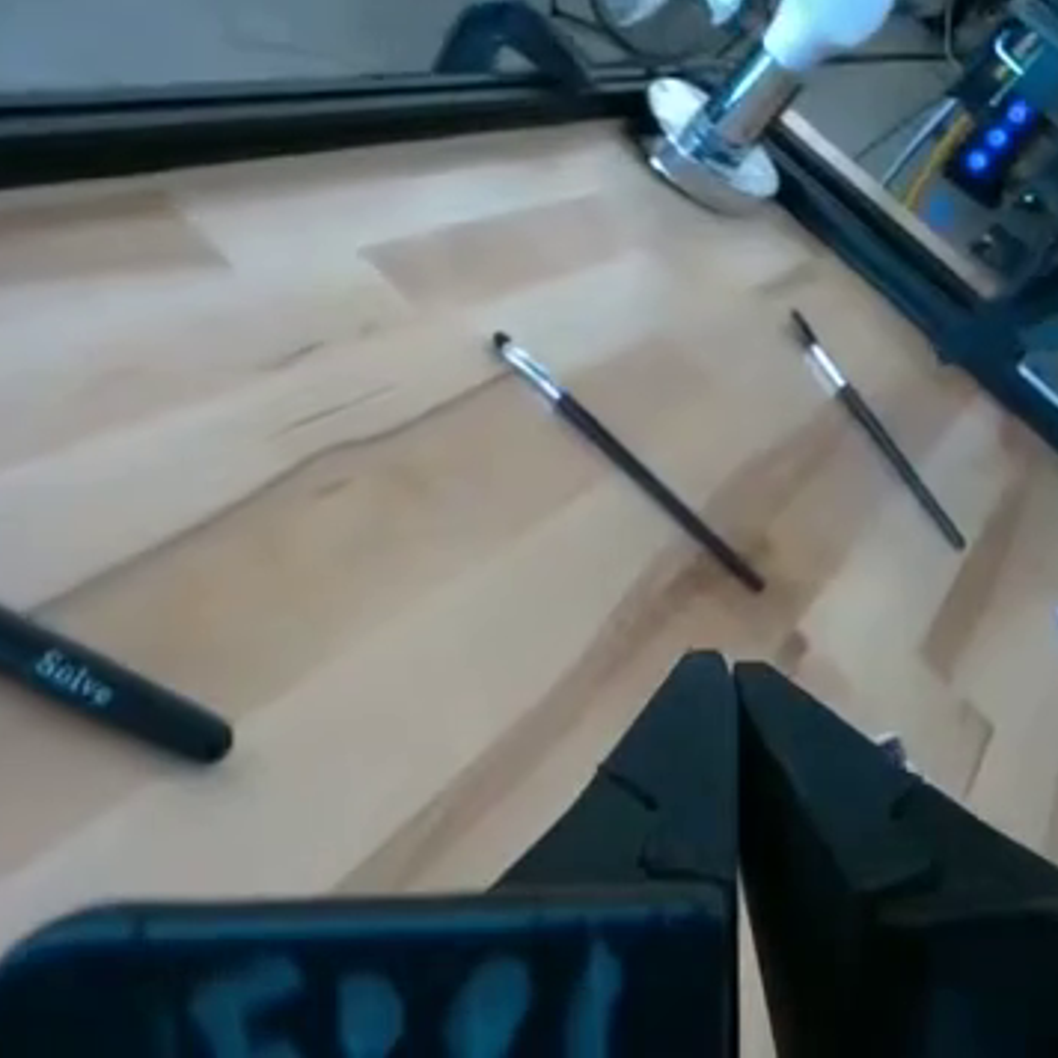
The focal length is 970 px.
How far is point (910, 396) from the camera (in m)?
0.54
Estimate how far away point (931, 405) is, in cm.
54.7
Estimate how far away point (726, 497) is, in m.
0.39
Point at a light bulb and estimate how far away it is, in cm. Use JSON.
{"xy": [806, 46], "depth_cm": 52.2}
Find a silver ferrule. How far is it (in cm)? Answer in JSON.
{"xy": [759, 90], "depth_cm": 54.6}
